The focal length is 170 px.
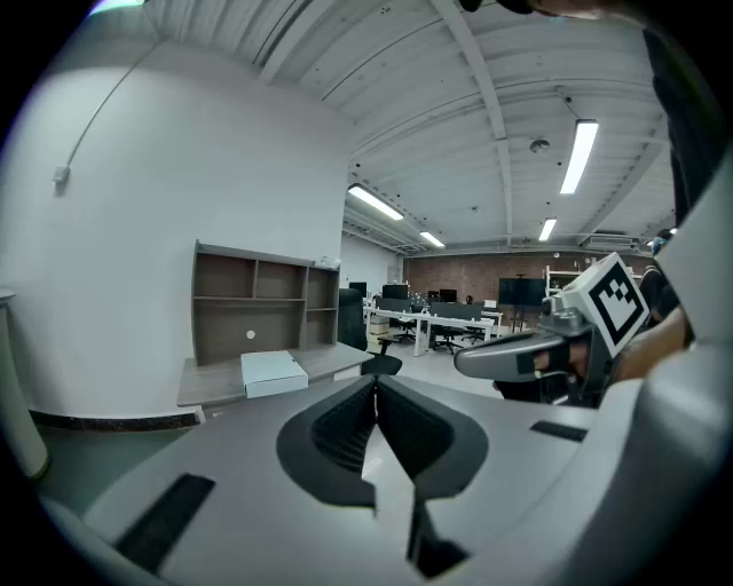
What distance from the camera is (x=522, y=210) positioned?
2.499m

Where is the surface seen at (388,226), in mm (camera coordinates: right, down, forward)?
(499, -1732, 4231)

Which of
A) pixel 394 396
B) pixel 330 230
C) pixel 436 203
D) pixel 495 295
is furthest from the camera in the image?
pixel 495 295

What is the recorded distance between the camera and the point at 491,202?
2.594 m

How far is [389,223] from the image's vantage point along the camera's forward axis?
412.0cm

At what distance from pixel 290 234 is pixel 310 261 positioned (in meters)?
0.235

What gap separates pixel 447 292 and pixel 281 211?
4.844 metres

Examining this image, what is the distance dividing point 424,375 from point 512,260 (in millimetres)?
4449

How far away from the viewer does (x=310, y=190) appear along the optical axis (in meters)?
1.156

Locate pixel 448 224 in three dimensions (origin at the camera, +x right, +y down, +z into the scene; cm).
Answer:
(196.7, -171.5, 391.9)

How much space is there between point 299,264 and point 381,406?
104.8 centimetres

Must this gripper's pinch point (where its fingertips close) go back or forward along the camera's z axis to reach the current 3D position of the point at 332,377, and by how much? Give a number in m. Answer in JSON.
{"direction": "forward", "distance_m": 0.757}

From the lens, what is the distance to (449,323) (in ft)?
8.360

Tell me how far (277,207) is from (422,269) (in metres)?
4.879

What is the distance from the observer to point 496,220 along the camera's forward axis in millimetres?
3204

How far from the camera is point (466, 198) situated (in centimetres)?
268.6

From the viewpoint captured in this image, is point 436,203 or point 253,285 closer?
point 253,285

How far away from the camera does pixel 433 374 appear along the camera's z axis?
2239 mm

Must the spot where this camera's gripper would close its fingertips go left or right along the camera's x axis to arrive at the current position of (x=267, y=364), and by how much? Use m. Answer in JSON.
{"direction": "left", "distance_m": 0.473}

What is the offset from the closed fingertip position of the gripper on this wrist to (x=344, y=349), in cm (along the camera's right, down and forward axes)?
(-18.6, 34.6, 107.6)

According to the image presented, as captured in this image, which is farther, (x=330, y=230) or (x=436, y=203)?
(x=436, y=203)

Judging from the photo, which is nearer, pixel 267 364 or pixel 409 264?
pixel 267 364

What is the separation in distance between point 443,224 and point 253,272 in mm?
4279

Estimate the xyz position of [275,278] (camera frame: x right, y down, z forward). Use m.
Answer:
(-0.600, -0.096, 1.024)

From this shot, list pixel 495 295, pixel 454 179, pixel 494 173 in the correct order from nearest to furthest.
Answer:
pixel 494 173 → pixel 454 179 → pixel 495 295

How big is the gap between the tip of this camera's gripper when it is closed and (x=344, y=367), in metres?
0.910

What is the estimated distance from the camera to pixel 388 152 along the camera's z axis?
1899 mm
